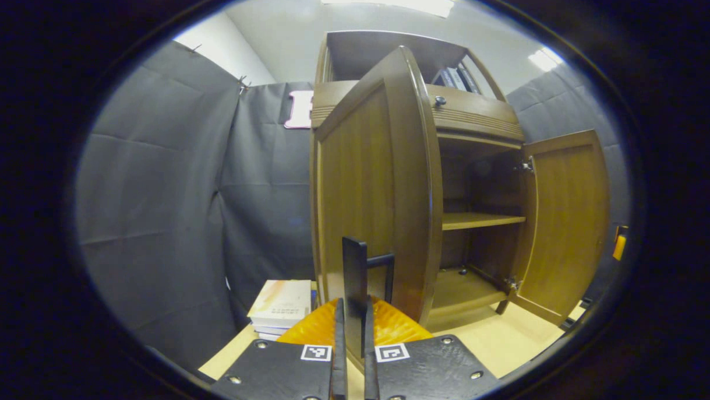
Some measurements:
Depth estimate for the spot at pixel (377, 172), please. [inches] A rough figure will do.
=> I'd say 7 in.
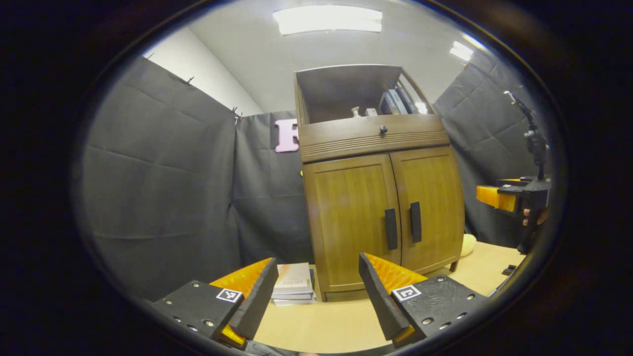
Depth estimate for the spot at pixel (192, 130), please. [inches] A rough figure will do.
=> I'd say 29 in.
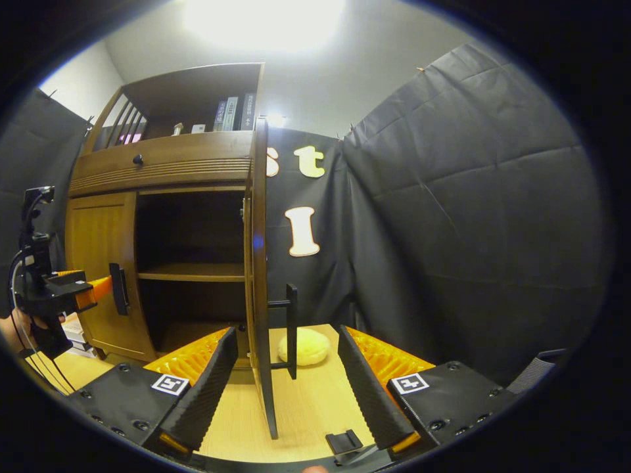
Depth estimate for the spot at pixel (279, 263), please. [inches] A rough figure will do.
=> I'd say 48 in.
